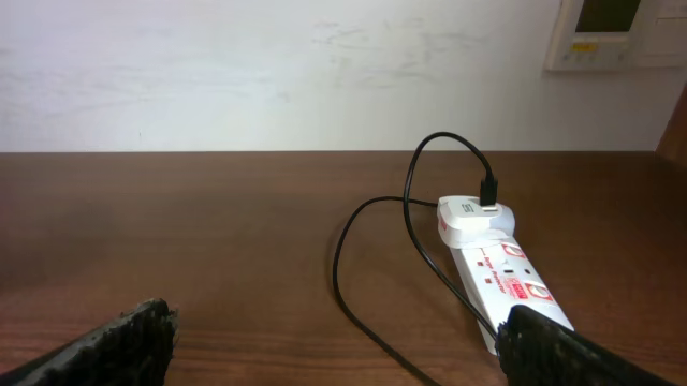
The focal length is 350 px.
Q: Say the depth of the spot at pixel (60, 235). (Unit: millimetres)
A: Looks like 410 millimetres.
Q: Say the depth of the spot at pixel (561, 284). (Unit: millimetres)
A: Looks like 334 millimetres.
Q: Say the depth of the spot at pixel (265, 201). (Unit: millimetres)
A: Looks like 474 millimetres.
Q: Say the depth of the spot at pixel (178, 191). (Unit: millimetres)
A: Looks like 500 millimetres.
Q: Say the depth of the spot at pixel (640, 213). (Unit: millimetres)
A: Looks like 441 millimetres.
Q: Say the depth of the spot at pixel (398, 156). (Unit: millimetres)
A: Looks like 599 millimetres.
